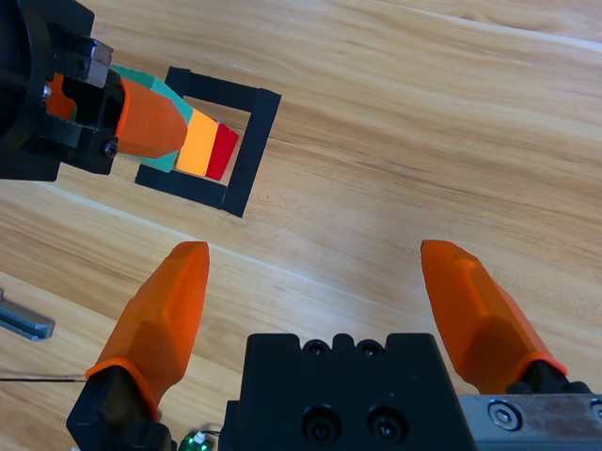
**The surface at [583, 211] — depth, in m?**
0.249 meters

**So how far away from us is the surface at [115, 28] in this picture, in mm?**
319 millimeters

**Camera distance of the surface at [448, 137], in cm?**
26.7 centimeters

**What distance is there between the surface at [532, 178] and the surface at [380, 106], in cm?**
11.9 centimeters

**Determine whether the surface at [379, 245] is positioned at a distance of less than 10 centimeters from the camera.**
no

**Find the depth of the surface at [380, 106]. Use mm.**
276 millimeters

